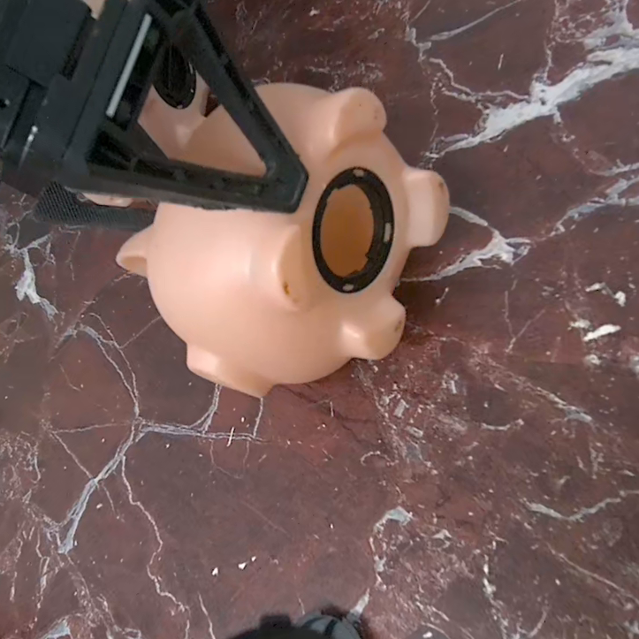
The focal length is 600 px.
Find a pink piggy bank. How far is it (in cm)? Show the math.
Position in the image: (274, 288)
Edge pixels: (194, 371), (390, 143)
Apparent size = √((390 - 194)² + (371 - 143)²) = 301 px
Actual size ≈ 11.5 cm
Distance = focal length × actual size / apparent size = 600 × 11.5 / 301 = 22.9 cm
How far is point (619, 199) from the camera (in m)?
0.241
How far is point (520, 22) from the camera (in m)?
0.296
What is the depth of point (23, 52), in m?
0.164
